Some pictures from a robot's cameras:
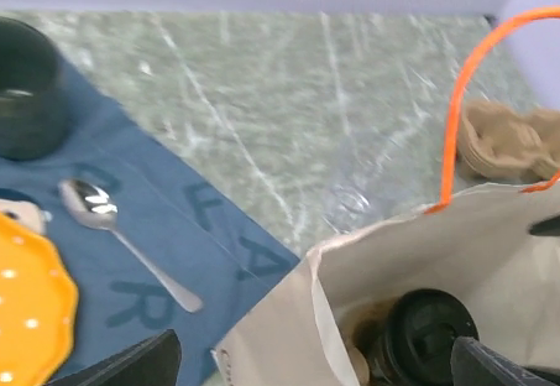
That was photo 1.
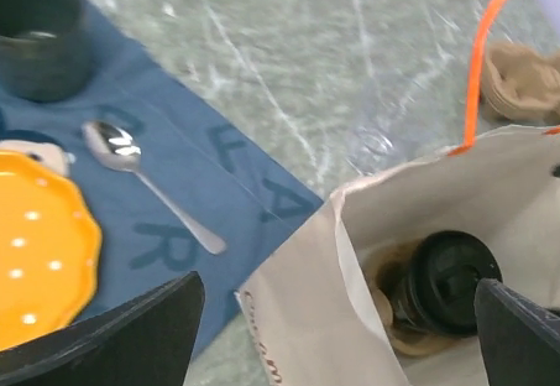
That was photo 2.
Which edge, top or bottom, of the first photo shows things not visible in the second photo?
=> Top.
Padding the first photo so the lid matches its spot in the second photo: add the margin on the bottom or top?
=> Bottom.
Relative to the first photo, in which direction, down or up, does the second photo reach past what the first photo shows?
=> Down.
